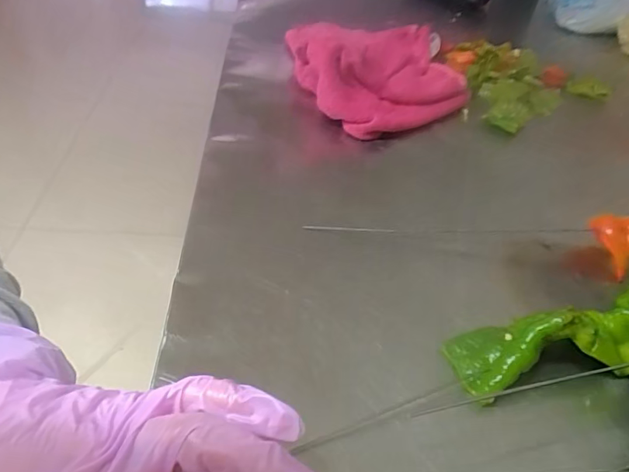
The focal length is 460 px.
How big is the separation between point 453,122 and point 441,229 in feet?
0.449

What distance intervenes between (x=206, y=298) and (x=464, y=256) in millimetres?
165

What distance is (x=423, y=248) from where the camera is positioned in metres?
0.302

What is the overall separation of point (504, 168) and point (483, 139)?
0.039 meters

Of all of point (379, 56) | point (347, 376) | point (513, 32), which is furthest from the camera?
point (513, 32)

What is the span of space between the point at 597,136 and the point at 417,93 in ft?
0.500

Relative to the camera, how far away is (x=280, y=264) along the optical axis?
10.73 inches

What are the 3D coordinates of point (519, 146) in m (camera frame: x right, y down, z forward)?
(0.163, -0.071, 0.385)

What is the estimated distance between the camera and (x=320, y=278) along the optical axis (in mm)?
269

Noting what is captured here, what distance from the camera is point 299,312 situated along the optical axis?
0.828 ft

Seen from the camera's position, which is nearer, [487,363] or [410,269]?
[487,363]

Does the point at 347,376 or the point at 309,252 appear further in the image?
the point at 309,252

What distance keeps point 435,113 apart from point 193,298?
26.9 centimetres

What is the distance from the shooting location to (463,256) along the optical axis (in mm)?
304

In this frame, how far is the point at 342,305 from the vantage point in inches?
10.23

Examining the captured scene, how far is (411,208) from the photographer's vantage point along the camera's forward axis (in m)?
0.318

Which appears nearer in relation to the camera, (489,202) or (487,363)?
(487,363)

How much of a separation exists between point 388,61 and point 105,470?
404 millimetres

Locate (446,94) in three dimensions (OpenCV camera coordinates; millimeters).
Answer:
(113, -122, 410)

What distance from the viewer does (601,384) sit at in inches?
9.68

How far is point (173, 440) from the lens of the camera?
0.468 ft

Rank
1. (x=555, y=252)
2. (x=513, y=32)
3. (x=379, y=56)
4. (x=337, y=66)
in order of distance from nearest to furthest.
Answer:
(x=555, y=252) → (x=337, y=66) → (x=379, y=56) → (x=513, y=32)

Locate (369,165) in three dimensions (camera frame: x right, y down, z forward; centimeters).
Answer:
(4.1, -5.4, 35.6)
